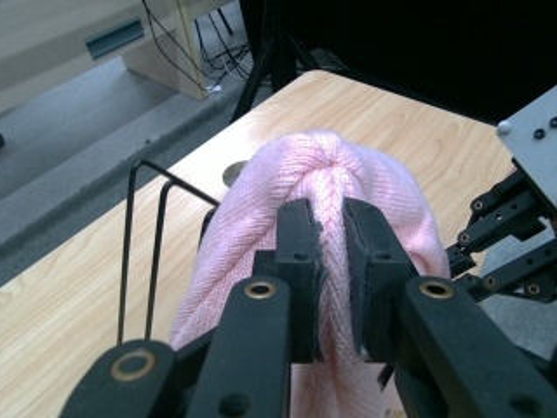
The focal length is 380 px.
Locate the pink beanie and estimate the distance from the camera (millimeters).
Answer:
[267,209], 122 millimeters

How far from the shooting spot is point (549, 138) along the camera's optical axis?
0.158m

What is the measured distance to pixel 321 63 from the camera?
1.669 meters

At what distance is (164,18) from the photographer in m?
1.410

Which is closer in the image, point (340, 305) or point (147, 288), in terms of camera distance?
point (340, 305)

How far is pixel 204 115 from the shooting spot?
1.597 meters

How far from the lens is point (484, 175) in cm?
41.5

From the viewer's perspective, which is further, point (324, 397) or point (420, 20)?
point (420, 20)

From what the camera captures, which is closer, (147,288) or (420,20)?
(147,288)

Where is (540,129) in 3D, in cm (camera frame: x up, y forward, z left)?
(3.4, 16.0, -11.4)

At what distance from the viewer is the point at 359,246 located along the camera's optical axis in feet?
0.279

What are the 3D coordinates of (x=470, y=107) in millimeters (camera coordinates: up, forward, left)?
(355, 1296, -672)

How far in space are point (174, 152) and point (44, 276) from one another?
112.5 centimetres

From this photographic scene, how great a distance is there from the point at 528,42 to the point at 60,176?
5.187 ft

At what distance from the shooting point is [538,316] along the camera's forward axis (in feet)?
0.974

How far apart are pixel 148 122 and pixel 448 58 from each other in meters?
1.169

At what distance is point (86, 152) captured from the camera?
1.482 metres

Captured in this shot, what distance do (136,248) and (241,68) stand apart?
1.627 meters
